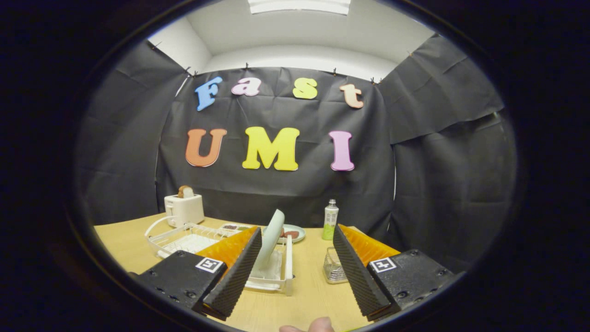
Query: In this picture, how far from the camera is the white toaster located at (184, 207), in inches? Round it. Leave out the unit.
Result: 19
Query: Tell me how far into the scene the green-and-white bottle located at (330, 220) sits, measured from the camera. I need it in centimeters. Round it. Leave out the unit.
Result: 58
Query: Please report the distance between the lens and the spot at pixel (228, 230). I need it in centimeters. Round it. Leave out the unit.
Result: 57
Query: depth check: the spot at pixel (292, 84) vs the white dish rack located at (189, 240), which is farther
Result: spot at pixel (292, 84)
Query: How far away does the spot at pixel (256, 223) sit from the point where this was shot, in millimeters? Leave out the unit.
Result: 843
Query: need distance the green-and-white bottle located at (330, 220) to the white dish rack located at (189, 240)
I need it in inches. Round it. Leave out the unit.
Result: 23
